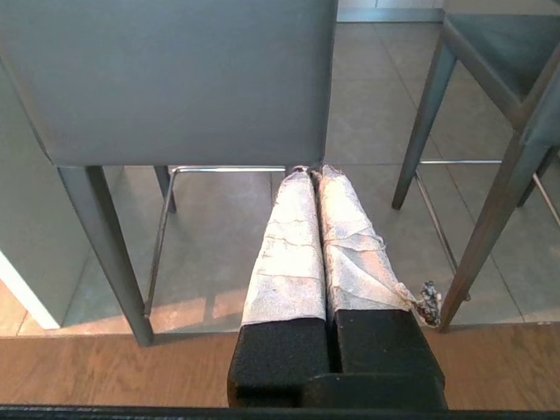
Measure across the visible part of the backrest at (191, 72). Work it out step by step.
Real size ≈ 35.2 cm
Edge pixels: (8, 72), (330, 72)
Apparent size = 330 − 8 = 322 px
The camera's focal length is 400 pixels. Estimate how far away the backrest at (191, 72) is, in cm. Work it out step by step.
Depth = focal length × real size / apparent size = 400 × 35.2 / 322 = 43.7 cm
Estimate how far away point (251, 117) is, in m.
0.47
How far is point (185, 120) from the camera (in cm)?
47.3
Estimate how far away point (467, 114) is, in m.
1.59
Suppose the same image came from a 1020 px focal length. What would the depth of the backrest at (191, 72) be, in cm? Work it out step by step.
Depth = focal length × real size / apparent size = 1020 × 35.2 / 322 = 111.5 cm
